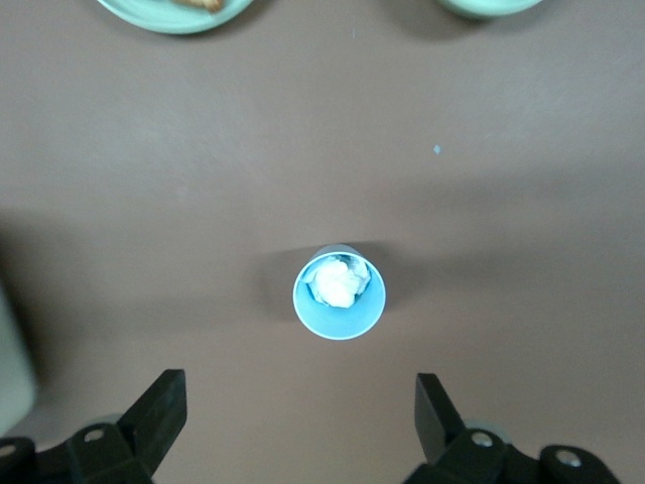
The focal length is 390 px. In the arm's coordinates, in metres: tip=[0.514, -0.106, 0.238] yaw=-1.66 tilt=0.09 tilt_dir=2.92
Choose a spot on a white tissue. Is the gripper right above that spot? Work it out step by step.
White tissue: at (339, 277)
Going straight down, the gripper lands at: (317, 274)
Gap right in the image ≈ 0.019 m
Gap up in the image ≈ -0.002 m
Image right, in the arm's axes = (cos(yaw), sin(yaw)) = (cos(-1.66), sin(-1.66)) = (-0.089, -0.996)
Image up, in the arm's axes = (-sin(yaw), cos(yaw)) = (0.996, -0.089)
Move = gap right · image right + gap up · image up = 0.019 · (-0.089, -0.996) + (-0.002) · (0.996, -0.089) = (-0.004, -0.019) m
Target = tip + move = (0.514, -0.106) + (-0.004, -0.019) = (0.510, -0.125) m
Length of the move = √((-0.004)² + (-0.019)²) = 0.019 m
Lined up (within 0.02 m)? 0.019 < 0.02, so yes
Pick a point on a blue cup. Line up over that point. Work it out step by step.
Blue cup: at (333, 323)
Going straight down, the gripper lands at: (317, 274)
Gap right in the image ≈ 0.014 m
Gap up in the image ≈ -0.043 m
Image right, in the arm's axes = (cos(yaw), sin(yaw)) = (cos(-1.66), sin(-1.66)) = (-0.089, -0.996)
Image up, in the arm's axes = (-sin(yaw), cos(yaw)) = (0.996, -0.089)
Move = gap right · image right + gap up · image up = 0.014 · (-0.089, -0.996) + (-0.043) · (0.996, -0.089) = (-0.044, -0.010) m
Target = tip + move = (0.514, -0.106) + (-0.044, -0.010) = (0.470, -0.116) m
Length of the move = √((-0.044)² + (-0.010)²) = 0.045 m
Lined up already (within 0.02 m)? 0.045 ≥ 0.02, so no
